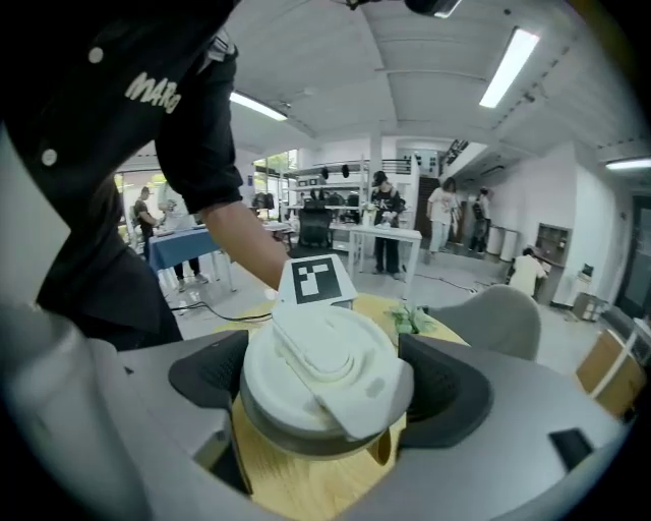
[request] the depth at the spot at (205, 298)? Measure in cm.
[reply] 175.5 centimeters
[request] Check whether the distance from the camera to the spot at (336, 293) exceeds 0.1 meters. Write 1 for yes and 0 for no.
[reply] 1
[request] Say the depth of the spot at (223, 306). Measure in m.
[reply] 1.653 meters
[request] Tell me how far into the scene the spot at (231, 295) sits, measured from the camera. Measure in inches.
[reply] 73.9 inches
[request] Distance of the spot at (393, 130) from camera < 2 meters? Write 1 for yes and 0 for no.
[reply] 0
